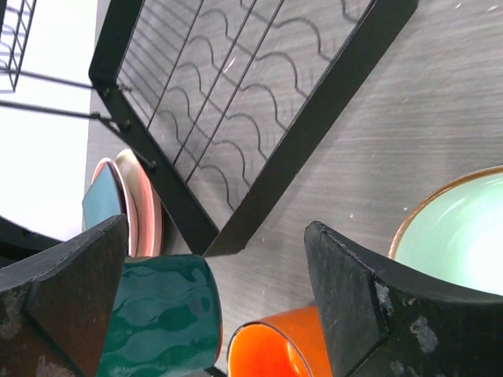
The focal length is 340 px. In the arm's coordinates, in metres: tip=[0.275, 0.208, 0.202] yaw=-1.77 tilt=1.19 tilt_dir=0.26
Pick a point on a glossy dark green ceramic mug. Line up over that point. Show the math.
Glossy dark green ceramic mug: at (164, 327)
Going straight down, the gripper lands at: (389, 226)
Gap right in the image ≈ -0.071 m
Gap up in the image ≈ -0.062 m
Image right, in the arm's axes = (cos(yaw), sin(yaw)) = (cos(-1.77), sin(-1.77)) = (-0.198, -0.980)
Image up, in the arm's axes = (-sin(yaw), cos(yaw)) = (0.980, -0.198)
Move = gap right × image right + gap up × image up = -0.071 × (-0.198, -0.980) + (-0.062) × (0.980, -0.198) = (-0.047, 0.082) m
New position = tip + move = (0.275, 0.208) + (-0.047, 0.082) = (0.228, 0.290) m
Distance to move = √((-0.047)² + 0.082²) = 0.095 m
Lined up before moving (within 0.02 m)? 0.095 ≥ 0.02, so no
